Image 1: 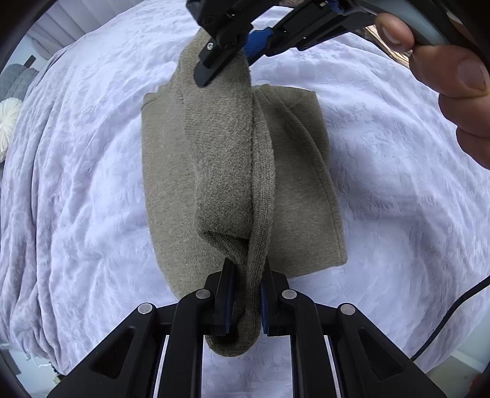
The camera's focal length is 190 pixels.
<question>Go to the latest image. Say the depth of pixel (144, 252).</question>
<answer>Somewhere near 26 cm.</answer>
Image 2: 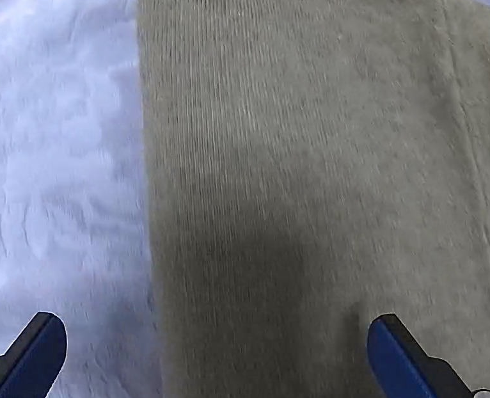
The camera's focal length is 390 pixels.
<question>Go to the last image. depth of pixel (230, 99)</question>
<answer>15 cm from the camera.</answer>
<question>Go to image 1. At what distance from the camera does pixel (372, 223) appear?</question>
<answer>I'd estimate 23 cm.</answer>
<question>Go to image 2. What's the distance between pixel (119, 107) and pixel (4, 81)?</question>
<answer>About 7 cm.</answer>
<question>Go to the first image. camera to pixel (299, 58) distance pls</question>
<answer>That's 26 cm.</answer>
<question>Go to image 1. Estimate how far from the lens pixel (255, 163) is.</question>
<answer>It's about 9 cm away.</answer>
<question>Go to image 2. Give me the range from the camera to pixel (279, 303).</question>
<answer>14 cm.</answer>
